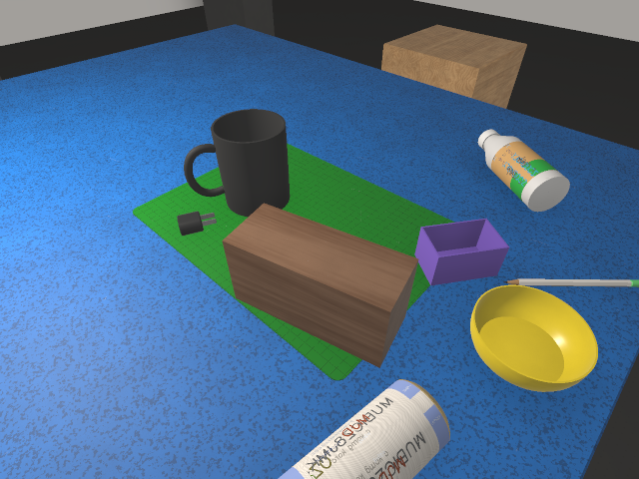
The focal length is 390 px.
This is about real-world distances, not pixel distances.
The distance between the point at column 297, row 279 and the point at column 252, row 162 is 0.179 metres.
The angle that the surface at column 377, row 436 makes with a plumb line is 88°.
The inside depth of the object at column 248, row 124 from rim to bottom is 0.103 metres.
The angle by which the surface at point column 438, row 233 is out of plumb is 0°.
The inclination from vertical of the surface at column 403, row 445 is 61°.
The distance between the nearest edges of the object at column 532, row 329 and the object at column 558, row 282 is 0.041 metres.
